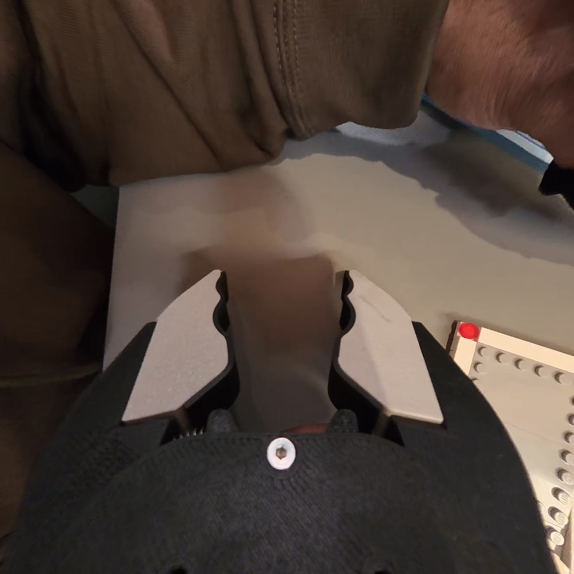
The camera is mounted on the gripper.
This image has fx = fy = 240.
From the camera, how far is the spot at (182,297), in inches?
about 4.1 in
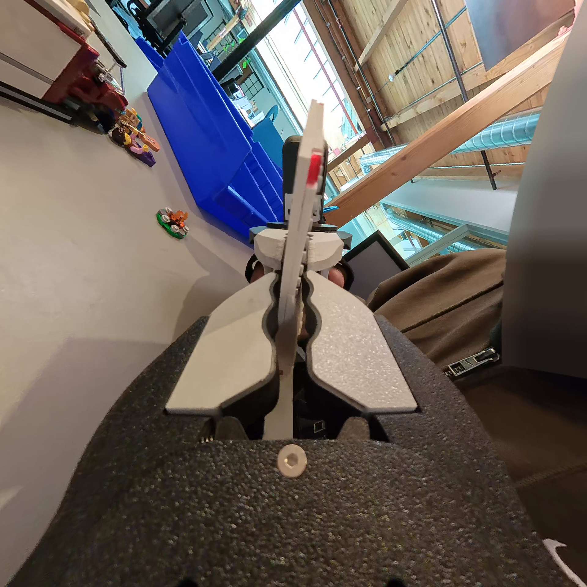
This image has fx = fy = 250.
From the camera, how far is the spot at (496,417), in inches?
about 7.1 in
